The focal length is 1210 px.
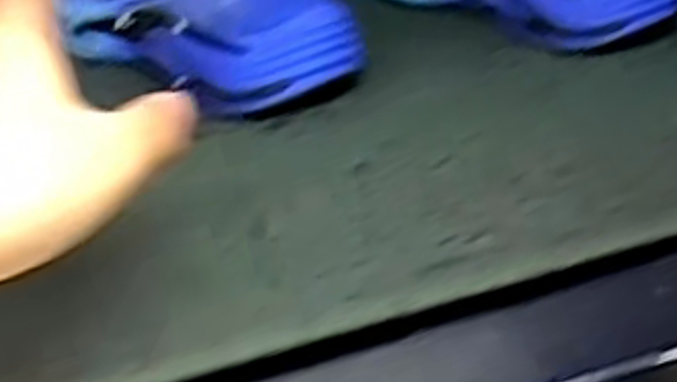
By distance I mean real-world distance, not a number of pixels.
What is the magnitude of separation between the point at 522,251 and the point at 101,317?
13.6cm

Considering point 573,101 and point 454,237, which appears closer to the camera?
point 454,237

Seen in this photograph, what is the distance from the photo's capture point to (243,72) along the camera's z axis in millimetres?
476

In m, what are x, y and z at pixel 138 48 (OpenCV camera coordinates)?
(-0.087, -0.062, 0.526)

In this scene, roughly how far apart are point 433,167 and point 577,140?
0.06 m

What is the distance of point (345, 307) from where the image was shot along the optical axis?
372 millimetres

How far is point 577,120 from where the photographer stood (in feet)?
1.55

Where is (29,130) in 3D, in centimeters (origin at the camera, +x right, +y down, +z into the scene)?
(-7.5, -1.5, 29.6)

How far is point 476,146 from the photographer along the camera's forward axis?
0.46 meters

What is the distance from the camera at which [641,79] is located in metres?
0.50

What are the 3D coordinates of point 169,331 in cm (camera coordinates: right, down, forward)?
(-5.1, 4.2, 36.5)

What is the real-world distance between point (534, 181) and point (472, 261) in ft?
0.17

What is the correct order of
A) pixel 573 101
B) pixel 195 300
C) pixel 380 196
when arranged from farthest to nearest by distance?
1. pixel 573 101
2. pixel 380 196
3. pixel 195 300

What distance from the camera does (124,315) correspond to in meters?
0.37

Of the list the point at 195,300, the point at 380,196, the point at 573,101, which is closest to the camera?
the point at 195,300

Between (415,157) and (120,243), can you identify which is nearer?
(120,243)

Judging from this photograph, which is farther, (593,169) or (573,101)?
(573,101)

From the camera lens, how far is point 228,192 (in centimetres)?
43.6

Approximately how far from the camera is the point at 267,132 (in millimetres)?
481

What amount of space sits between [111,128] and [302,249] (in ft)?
0.34

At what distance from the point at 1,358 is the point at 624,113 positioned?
254mm

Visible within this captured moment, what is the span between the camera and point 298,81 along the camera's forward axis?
0.48 metres

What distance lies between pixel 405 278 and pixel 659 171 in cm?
11.1
